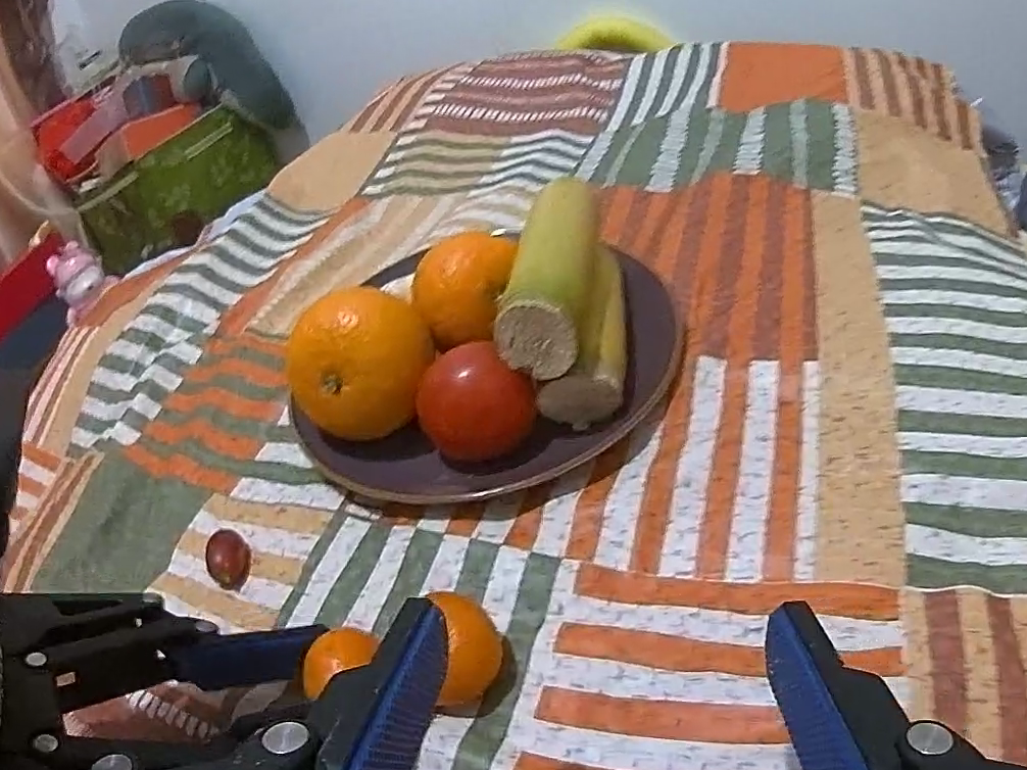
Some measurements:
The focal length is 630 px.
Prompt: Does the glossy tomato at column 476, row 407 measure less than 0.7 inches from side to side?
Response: no

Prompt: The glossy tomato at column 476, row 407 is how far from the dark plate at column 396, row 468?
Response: around 2.1 inches

